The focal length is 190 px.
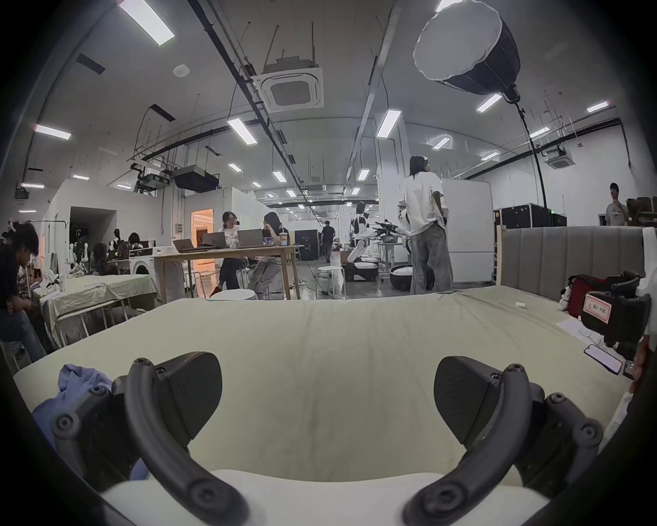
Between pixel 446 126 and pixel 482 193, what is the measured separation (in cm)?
481.2

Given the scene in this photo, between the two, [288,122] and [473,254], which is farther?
[288,122]

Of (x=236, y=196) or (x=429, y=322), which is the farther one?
(x=236, y=196)

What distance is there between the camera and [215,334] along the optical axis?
1.795 ft

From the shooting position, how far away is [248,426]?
0.715 feet

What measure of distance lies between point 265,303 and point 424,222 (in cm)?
160.2

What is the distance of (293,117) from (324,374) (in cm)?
708.3

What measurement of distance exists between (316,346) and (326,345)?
0.028 meters

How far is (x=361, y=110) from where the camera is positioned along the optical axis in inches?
189.76

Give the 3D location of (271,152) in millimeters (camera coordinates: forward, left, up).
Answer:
(7095, 2411, 4630)

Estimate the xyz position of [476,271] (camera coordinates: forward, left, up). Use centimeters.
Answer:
(266.2, -247.4, -13.2)

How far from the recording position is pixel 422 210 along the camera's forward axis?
1.743m

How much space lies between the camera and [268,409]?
262 millimetres

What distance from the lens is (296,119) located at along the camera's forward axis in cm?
529.5

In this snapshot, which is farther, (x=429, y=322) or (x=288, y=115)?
(x=288, y=115)

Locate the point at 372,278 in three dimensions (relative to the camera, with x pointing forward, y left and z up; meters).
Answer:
(3.627, -0.821, -0.292)

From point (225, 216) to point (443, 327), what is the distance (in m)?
2.794

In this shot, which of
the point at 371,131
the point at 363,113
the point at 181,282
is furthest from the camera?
the point at 371,131

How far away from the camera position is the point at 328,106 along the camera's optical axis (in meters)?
4.692

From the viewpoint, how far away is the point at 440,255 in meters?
1.704

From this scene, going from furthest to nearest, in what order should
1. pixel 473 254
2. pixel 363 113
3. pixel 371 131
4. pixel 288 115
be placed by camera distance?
pixel 371 131, pixel 288 115, pixel 363 113, pixel 473 254

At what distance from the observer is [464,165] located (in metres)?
6.840

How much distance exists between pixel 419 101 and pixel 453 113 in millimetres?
1388
